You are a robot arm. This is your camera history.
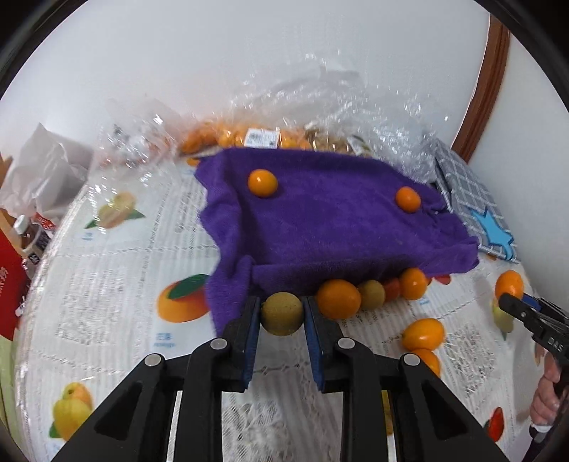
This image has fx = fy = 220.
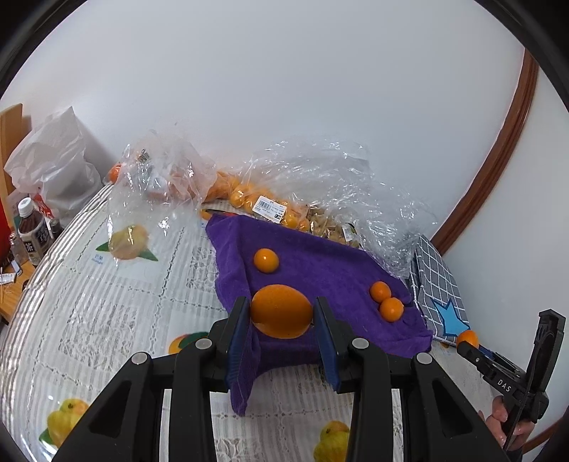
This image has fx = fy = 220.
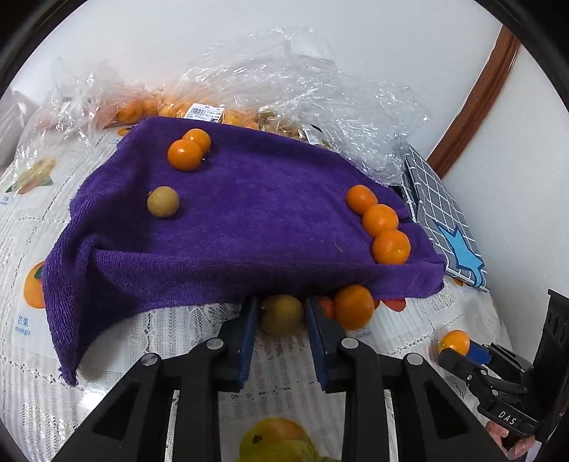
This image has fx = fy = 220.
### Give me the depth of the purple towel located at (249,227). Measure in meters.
Estimated at 0.176 metres.

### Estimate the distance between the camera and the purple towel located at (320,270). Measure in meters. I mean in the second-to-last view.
Approximately 0.365 metres.

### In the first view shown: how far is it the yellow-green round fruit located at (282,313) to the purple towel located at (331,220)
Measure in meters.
Close to 0.168 metres.

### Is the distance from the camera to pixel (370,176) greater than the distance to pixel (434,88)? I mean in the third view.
no

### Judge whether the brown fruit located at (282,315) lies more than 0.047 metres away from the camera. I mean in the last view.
yes

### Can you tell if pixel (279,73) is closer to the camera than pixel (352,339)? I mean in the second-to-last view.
no

